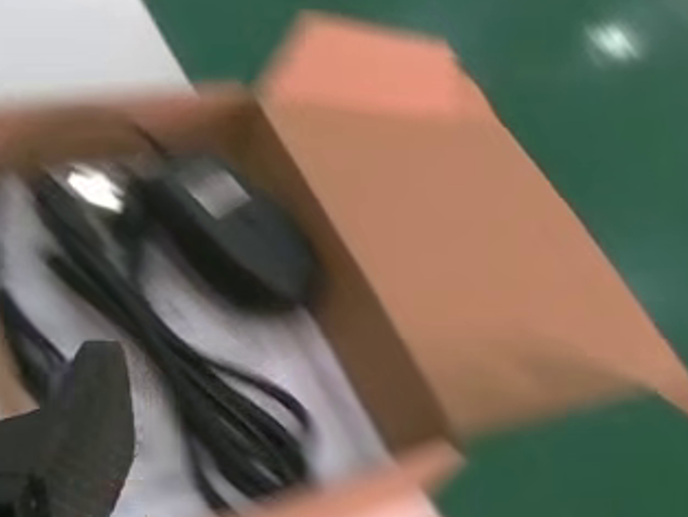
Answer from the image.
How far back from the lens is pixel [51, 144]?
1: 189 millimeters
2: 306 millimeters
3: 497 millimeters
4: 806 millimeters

3

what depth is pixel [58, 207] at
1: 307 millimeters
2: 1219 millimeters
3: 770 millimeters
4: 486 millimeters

4

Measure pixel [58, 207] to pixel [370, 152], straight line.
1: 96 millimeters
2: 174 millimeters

2

